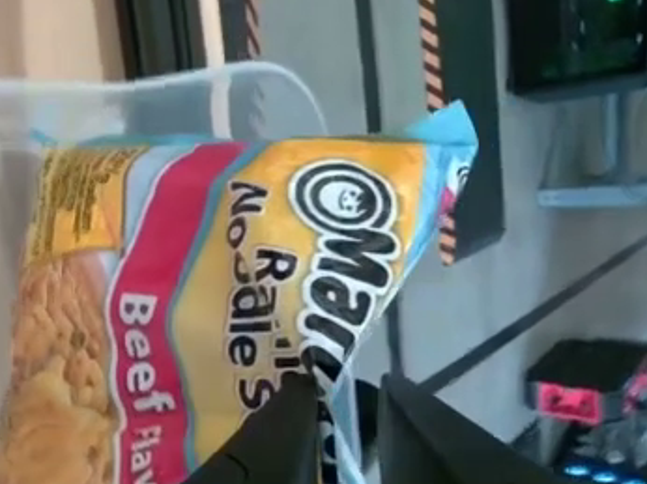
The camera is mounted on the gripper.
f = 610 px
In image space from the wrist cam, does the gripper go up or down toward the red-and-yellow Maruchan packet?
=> up
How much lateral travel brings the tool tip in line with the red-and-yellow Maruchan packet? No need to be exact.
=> 1 inch left
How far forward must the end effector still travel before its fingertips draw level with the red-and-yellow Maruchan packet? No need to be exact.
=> 1 inch
